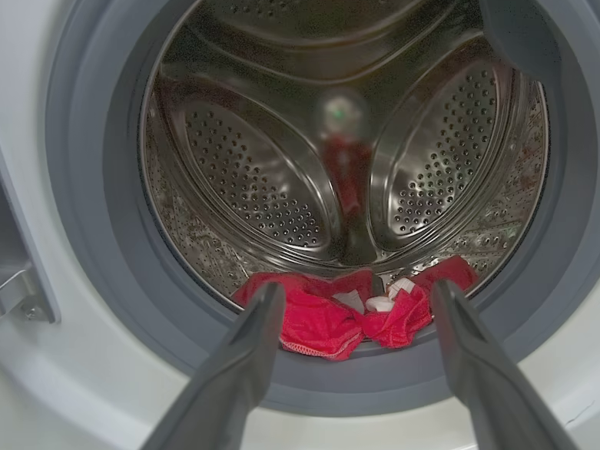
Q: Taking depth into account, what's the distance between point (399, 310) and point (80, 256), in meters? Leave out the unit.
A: 0.244
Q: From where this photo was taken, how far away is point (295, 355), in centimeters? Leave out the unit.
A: 31.8
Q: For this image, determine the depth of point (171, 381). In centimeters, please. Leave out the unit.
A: 28.3
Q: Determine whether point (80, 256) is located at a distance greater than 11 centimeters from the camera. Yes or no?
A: Yes
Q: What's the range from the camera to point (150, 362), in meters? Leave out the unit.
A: 0.277
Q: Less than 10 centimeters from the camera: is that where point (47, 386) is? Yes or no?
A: No
